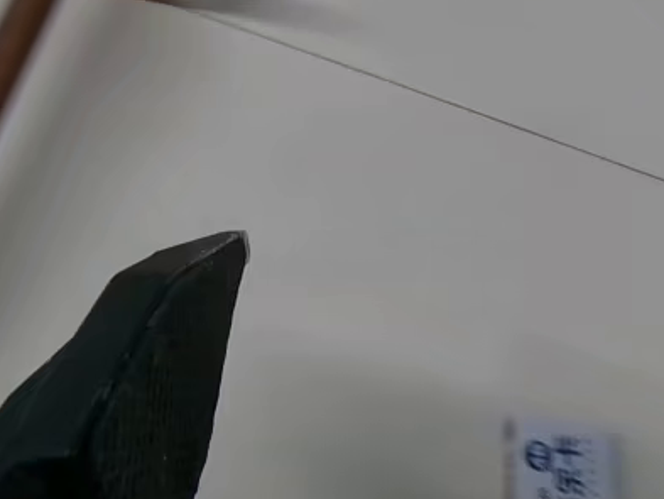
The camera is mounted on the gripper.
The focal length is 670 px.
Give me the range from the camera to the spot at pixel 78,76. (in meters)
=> Close to 0.240m.
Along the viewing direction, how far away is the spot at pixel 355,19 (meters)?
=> Looks like 0.280m.
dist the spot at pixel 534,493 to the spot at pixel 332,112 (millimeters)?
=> The distance is about 150mm.
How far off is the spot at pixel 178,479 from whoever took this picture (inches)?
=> The spot at pixel 178,479 sits about 3.1in away.
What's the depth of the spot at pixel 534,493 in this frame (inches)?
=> 7.5in, roughly.
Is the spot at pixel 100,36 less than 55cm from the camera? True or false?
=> True
